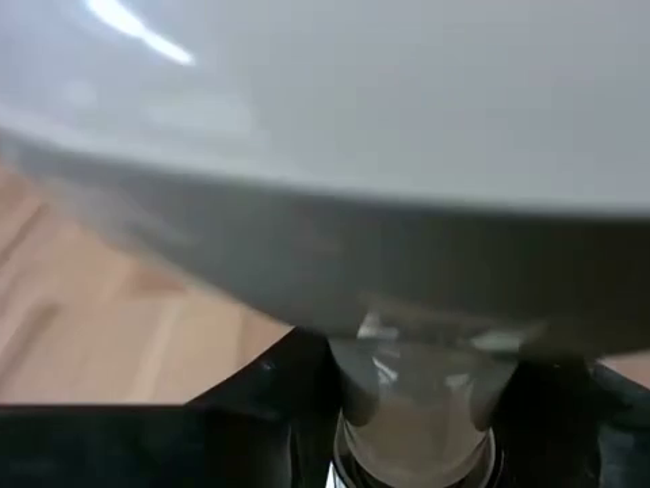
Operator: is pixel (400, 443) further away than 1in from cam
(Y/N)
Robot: Y.
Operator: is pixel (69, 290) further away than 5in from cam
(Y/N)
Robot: Y.
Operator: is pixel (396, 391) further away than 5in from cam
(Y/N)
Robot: N.
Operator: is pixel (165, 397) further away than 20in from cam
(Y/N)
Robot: N.
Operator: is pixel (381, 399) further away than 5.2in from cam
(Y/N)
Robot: N.
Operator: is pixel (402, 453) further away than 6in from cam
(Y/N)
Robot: N.
